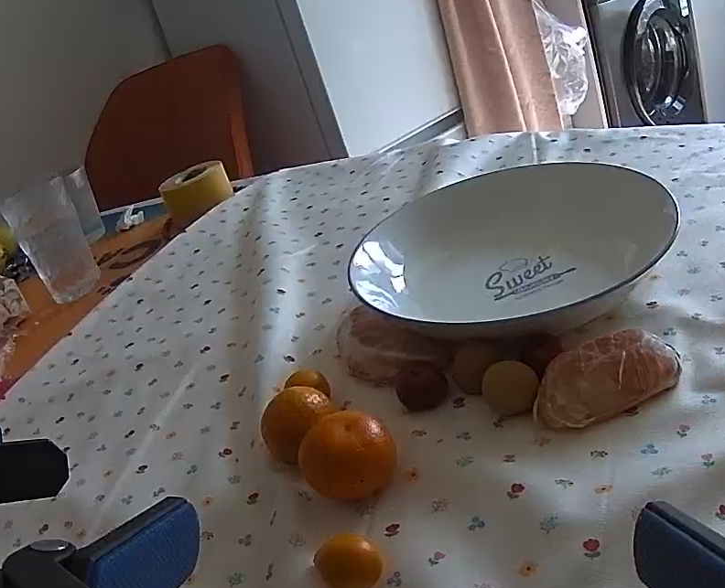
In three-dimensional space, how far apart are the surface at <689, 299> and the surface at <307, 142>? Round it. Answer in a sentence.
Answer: The vector from the surface at <689, 299> to the surface at <307, 142> has a length of 105 centimeters.
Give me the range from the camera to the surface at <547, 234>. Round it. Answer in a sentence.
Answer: The depth of the surface at <547, 234> is 45 centimeters.
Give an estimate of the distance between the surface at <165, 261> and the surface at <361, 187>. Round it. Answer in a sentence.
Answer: The actual distance between the surface at <165, 261> and the surface at <361, 187> is close to 21 centimeters.
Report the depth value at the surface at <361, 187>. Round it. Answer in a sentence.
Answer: The distance between the camera and the surface at <361, 187> comes out to 69 centimeters.
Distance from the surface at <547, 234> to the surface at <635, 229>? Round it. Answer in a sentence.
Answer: distance from the surface at <635, 229> to the surface at <547, 234> is roughly 7 centimeters
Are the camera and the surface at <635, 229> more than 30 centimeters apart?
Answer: yes
